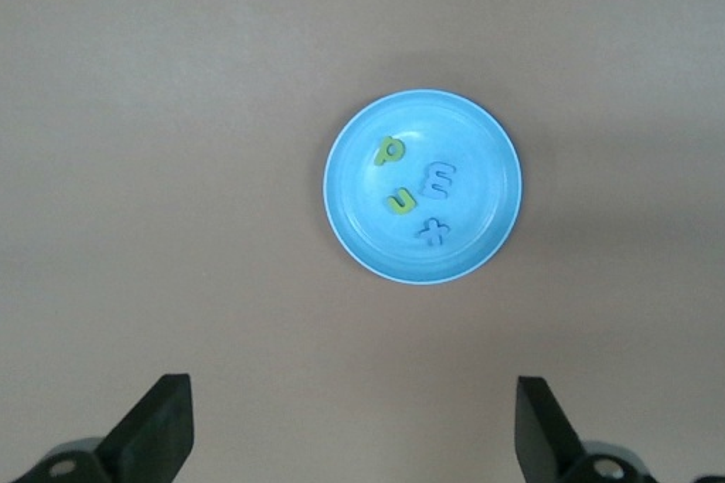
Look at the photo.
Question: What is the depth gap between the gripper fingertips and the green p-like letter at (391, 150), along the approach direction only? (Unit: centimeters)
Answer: Roughly 41.3 centimeters ahead of the tips.

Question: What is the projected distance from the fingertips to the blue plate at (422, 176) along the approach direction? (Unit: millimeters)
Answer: I'd say 416 millimeters.

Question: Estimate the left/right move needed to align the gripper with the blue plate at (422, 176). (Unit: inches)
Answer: Just about 1.8 inches to the right.

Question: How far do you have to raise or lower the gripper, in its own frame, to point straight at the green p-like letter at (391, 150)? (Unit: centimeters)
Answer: Shift 7.7 centimeters up.

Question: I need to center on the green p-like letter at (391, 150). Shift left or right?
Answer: That's right.

